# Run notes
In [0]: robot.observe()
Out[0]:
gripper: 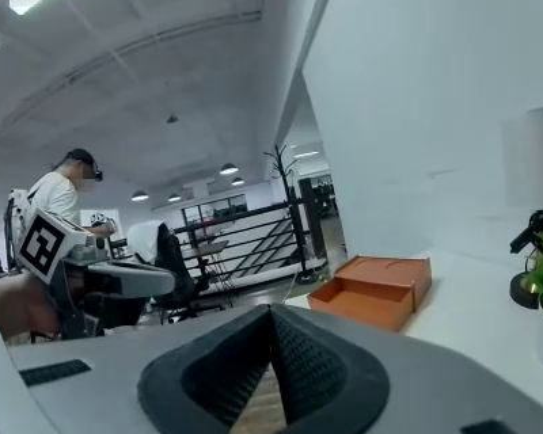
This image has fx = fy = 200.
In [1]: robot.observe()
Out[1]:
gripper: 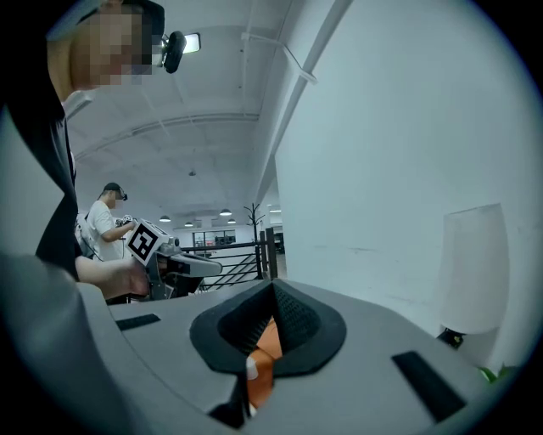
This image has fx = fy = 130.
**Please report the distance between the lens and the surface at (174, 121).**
The depth is 181 centimeters.

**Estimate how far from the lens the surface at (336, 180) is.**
It's roughly 56 centimeters from the lens.

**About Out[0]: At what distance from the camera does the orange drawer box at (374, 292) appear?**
The depth is 50 centimeters.

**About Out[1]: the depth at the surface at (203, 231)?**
I'd estimate 472 centimeters.

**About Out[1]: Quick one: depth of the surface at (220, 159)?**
I'd estimate 340 centimeters.

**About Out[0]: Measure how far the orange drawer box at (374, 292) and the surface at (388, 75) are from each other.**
Approximately 82 centimeters.

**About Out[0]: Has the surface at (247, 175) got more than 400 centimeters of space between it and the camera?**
Yes.

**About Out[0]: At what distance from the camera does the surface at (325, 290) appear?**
Close to 58 centimeters.

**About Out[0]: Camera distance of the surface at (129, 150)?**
The depth is 460 centimeters.

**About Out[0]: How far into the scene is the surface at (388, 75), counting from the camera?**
66 centimeters from the camera.

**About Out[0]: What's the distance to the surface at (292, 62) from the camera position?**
Roughly 154 centimeters.

